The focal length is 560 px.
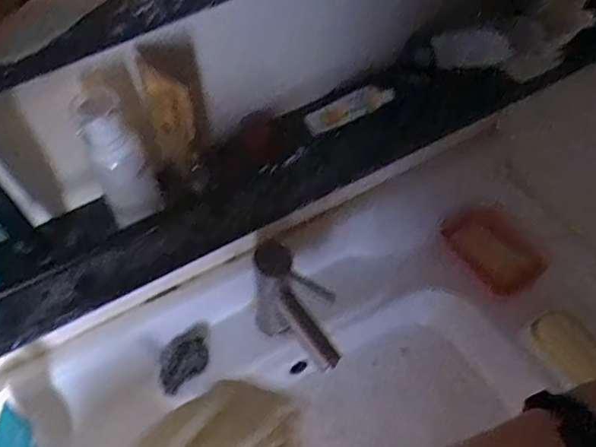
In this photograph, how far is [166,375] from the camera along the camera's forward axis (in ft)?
2.363

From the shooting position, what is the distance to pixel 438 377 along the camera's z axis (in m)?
0.810

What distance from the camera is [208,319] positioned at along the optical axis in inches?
28.83

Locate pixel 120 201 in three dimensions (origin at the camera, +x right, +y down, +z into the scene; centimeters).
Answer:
(-14.7, -1.8, 45.3)

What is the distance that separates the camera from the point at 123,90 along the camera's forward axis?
0.425 meters

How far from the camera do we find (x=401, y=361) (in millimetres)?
797

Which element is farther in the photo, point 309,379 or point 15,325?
point 309,379

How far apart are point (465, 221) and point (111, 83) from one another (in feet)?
1.652

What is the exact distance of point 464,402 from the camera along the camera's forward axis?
807mm

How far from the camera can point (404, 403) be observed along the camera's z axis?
0.783m

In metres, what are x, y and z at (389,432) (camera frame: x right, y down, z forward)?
(0.122, 0.279, 0.756)

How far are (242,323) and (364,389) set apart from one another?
191 millimetres

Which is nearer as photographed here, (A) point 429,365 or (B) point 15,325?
(B) point 15,325

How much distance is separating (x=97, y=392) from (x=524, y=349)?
0.580 m

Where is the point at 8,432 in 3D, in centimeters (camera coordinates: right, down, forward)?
(-29.6, 21.4, 55.0)

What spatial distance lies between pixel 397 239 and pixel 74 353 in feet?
1.500

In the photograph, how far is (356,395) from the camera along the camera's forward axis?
2.505 feet

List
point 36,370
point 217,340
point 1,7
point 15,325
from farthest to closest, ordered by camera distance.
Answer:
point 217,340
point 36,370
point 15,325
point 1,7

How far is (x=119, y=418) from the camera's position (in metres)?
0.702

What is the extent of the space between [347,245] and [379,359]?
0.547ft

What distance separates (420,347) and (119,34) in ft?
2.132

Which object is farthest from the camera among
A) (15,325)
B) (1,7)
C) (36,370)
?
(36,370)

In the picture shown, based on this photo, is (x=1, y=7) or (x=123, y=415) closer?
(x=1, y=7)
